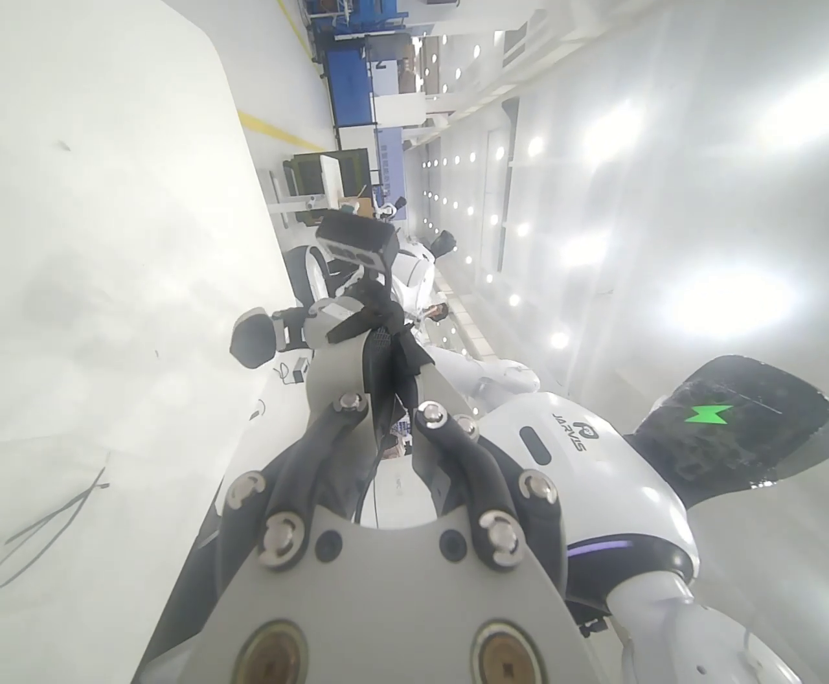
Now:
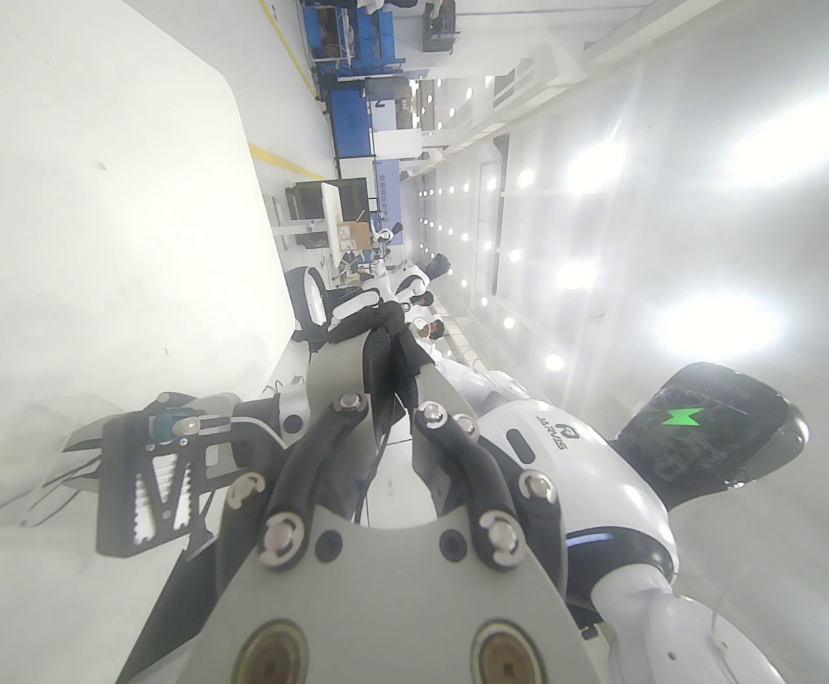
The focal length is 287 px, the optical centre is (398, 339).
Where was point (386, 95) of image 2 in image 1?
[388, 55]
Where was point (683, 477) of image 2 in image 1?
[706, 476]
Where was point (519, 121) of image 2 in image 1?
[530, 82]
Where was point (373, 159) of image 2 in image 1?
[374, 127]
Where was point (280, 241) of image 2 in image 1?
[278, 219]
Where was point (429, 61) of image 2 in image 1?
[434, 15]
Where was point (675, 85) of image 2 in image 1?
[703, 38]
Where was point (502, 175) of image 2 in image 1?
[510, 143]
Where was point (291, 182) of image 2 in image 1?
[289, 154]
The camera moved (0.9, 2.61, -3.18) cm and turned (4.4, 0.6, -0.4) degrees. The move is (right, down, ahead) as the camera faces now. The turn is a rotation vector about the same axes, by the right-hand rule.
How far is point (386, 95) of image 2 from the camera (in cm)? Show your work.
In image 1: (388, 55)
Lens distortion: small
Without the rotation = (388, 55) rotated by (-4.4, -0.6, 0.4) degrees = (388, 95)
Shift in x = 388 − 386 = 2 px, too small to triangulate
Estimated depth ≈ 555.8 cm
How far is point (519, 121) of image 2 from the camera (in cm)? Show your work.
In image 1: (530, 82)
Lens distortion: small
Without the rotation = (530, 82) rotated by (-4.4, -0.6, 0.4) degrees = (520, 121)
Shift in x = 520 − 519 = 1 px, too small to triangulate
Estimated depth ≈ 548.8 cm
